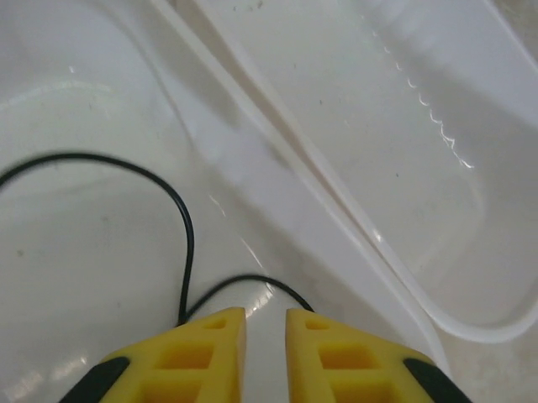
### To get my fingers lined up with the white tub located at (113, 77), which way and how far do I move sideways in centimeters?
7.4 centimetres left

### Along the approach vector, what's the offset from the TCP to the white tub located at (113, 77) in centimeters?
10.0 centimetres

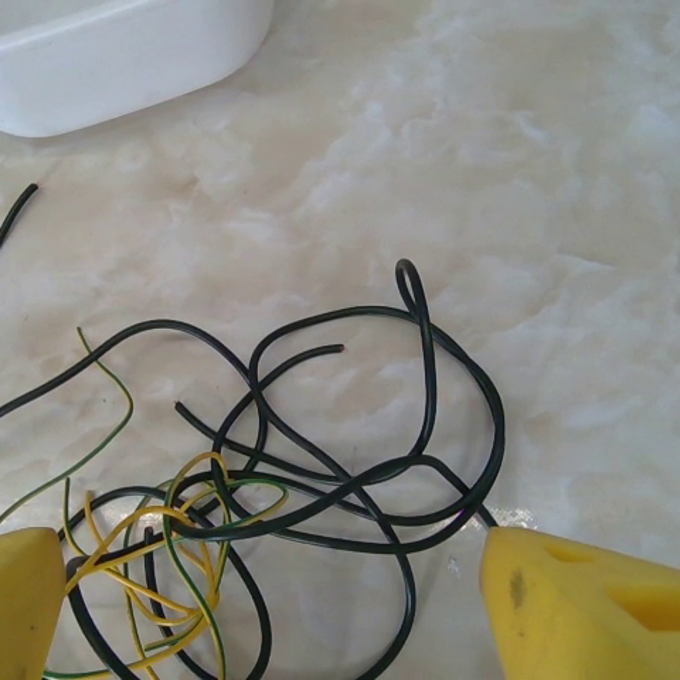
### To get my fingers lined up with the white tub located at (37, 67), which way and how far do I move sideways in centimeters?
8.1 centimetres left

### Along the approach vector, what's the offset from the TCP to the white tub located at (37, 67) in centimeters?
14.7 centimetres

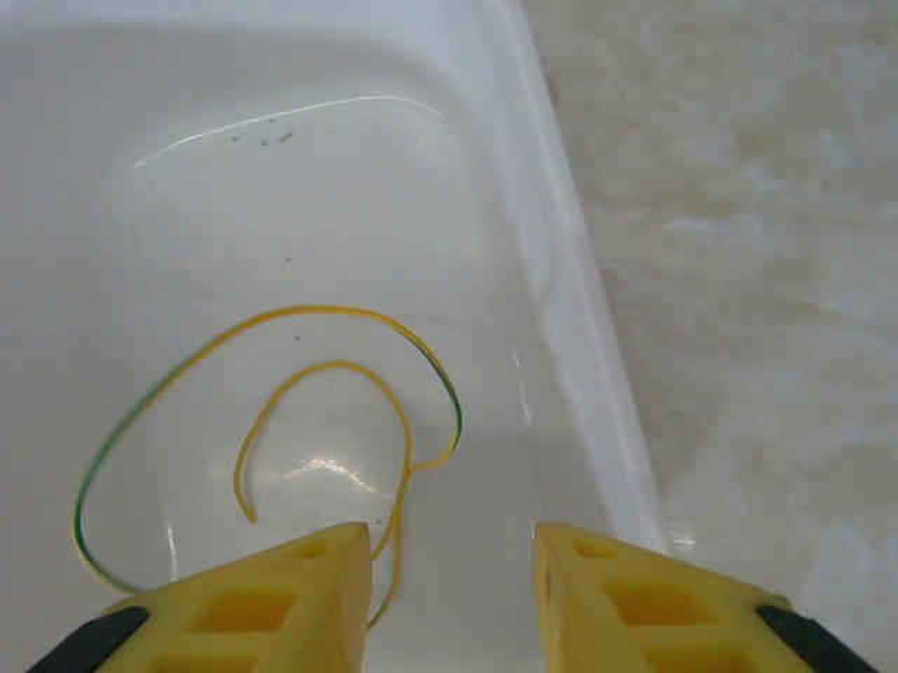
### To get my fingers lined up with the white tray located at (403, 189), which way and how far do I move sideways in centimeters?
1.7 centimetres left

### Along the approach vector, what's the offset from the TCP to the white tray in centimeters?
13.7 centimetres

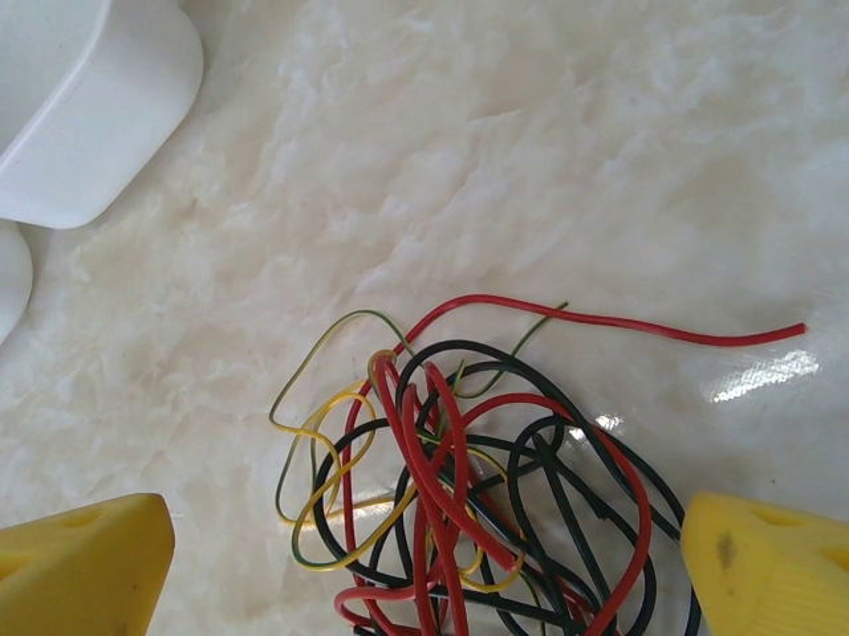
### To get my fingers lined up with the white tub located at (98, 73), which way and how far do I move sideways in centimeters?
14.0 centimetres left

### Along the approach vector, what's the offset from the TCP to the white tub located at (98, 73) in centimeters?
17.9 centimetres

